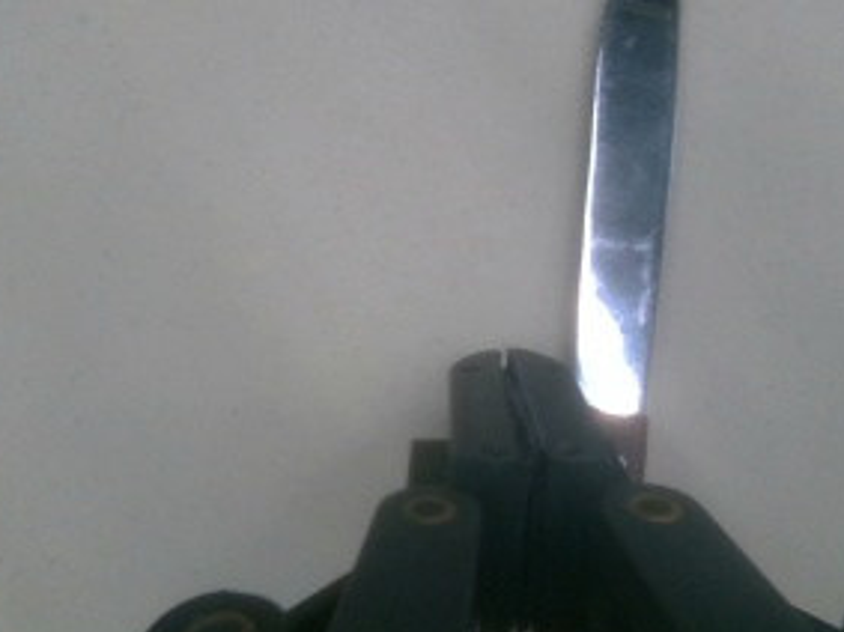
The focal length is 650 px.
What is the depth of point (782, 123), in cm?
12.7
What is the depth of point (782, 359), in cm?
12.0
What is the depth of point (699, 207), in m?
0.124
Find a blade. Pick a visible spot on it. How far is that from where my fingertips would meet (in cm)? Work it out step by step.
Where the fingertips would meet: at (494, 395), depth ≈ 11.2 cm
Blade: at (624, 195), depth ≈ 12.4 cm
Forward = object depth − fingertip depth = 12.4 − 11.2 = 1.2 cm
Right of the fingertips ≈ 2.6 cm
Down from the fingertips ≈ -3.8 cm
Straight-line distance = √(forward² + right² + down²) = √(1.2² + 2.6² + (-3.8)²) = 4.8 cm
